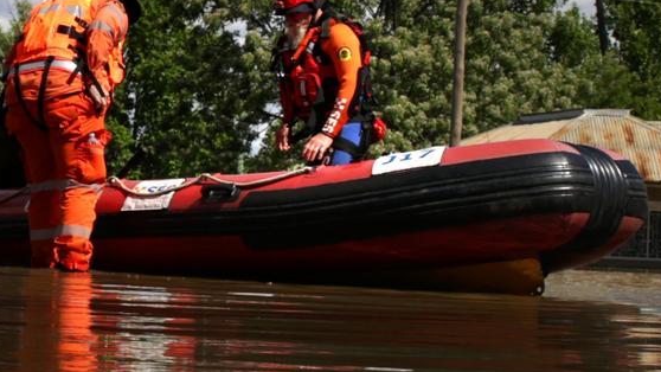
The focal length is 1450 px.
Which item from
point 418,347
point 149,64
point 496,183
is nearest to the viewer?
point 418,347

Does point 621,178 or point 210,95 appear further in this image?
point 210,95

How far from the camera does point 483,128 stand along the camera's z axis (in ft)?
126

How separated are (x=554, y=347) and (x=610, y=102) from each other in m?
48.9

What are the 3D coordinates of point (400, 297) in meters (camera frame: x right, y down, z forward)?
(0.28, 0.45, 5.90)

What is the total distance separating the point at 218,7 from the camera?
3822 centimetres

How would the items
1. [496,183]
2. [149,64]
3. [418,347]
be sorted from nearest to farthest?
[418,347]
[496,183]
[149,64]

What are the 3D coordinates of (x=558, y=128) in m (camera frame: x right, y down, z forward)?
(5.40, -1.37, 34.76)

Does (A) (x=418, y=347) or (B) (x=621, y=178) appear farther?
(B) (x=621, y=178)

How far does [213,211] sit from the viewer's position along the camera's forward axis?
7.42m

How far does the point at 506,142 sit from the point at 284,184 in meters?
1.11

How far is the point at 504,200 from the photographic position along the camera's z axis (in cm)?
674

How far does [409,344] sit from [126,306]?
51.8 inches

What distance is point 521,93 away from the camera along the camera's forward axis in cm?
3935

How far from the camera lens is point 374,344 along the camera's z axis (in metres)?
3.44

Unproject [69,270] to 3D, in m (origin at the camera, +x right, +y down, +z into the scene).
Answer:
(-1.34, 0.44, 7.46)

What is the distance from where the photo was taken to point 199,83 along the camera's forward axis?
124ft

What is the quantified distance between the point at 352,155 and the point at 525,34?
31.8 metres

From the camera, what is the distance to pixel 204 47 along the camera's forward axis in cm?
3783

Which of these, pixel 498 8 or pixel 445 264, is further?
pixel 498 8

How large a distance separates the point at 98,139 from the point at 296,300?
2.65 meters

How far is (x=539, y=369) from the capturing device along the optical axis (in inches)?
120

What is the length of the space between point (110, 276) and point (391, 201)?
4.69 feet
